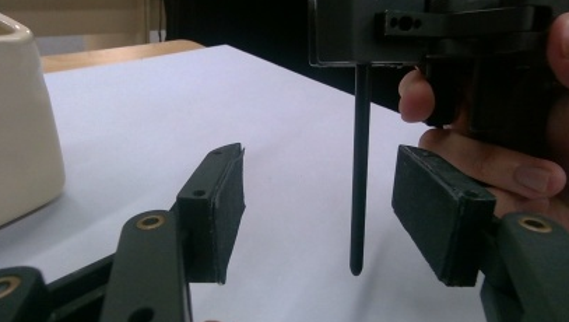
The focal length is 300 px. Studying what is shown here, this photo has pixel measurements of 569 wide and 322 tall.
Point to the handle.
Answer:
(357,206)

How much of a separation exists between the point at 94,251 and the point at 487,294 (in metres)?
0.202

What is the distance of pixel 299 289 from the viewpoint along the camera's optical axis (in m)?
0.194

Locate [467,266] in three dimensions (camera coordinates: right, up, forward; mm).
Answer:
(46, -27, 75)

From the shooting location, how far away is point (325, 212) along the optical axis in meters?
0.260

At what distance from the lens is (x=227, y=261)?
85 millimetres

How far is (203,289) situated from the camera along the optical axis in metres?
0.180

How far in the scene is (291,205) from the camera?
25.8cm

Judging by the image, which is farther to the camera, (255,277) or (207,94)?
(207,94)

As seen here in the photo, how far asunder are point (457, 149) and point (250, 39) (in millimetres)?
1282

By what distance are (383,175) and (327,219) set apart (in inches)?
4.18

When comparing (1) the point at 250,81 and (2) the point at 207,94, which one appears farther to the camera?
(1) the point at 250,81

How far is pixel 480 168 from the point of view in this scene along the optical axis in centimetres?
14.7

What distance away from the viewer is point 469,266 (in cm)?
7.5

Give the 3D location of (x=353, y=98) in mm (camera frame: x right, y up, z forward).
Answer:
(113, 103, 501)

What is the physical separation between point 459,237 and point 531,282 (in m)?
0.020

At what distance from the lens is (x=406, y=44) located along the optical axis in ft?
0.357

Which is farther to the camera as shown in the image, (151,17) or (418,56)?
(151,17)
